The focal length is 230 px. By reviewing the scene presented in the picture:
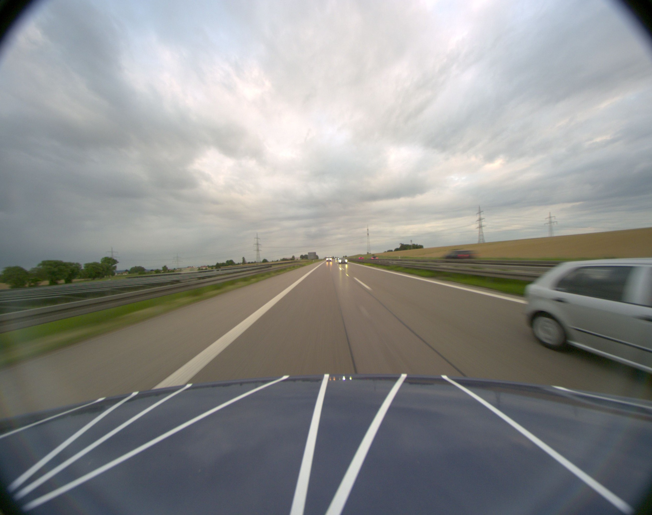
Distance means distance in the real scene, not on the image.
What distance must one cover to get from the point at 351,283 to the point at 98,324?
443 inches

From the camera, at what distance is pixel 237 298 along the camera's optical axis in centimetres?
996

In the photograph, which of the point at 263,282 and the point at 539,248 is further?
the point at 539,248

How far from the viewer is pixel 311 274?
21968mm

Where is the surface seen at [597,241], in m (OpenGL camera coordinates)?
(74.41, 5.17, -63.00)

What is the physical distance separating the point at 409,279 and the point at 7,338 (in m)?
16.1

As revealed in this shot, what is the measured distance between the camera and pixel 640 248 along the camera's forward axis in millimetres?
40067

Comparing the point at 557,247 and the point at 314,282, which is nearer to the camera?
the point at 314,282

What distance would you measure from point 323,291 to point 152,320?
6630mm

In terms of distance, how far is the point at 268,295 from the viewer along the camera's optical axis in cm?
1064

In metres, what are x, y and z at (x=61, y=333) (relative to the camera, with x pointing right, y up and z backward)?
(-6.99, -1.93, -6.02)

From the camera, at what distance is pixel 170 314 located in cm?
728

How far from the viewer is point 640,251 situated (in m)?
37.5

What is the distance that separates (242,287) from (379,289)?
7.81 m

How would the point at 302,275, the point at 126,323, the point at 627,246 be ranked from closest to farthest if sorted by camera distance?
the point at 126,323 < the point at 302,275 < the point at 627,246

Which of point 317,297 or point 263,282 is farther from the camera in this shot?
point 263,282

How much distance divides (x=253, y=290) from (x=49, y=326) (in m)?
8.27

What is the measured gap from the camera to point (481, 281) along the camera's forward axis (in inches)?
228

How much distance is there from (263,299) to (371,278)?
9.81 m

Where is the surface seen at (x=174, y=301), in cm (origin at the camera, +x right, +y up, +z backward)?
(-658, -180, -989)

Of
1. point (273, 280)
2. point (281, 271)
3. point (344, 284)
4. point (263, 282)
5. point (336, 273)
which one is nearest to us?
point (344, 284)

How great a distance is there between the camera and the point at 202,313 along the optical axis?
729 cm

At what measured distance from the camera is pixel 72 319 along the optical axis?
4883 mm
